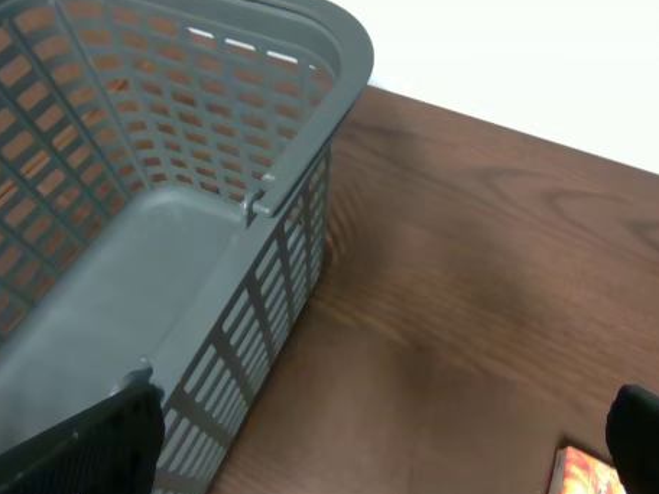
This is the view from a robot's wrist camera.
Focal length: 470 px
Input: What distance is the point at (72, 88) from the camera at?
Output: Estimated at 42.8 cm.
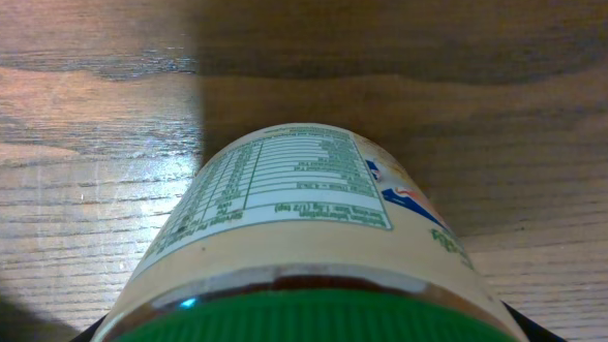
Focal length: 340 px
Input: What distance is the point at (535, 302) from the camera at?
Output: Estimated at 11.7 cm.
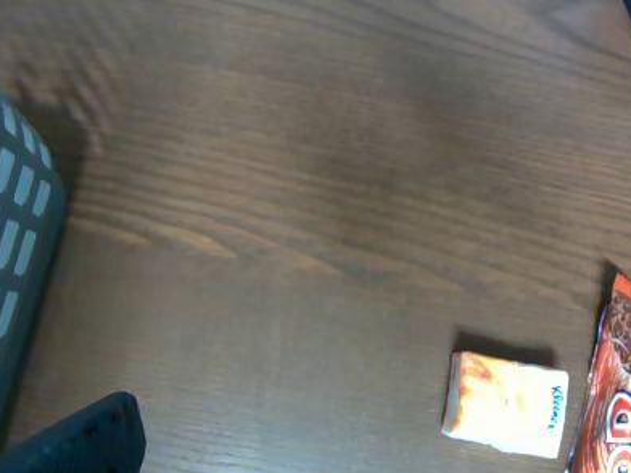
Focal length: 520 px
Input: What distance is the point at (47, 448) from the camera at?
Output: Estimated at 7.9 cm.
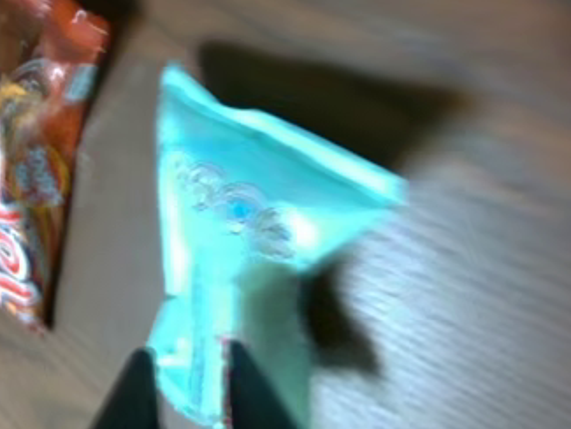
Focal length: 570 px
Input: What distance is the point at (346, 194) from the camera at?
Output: Estimated at 15.2 cm.
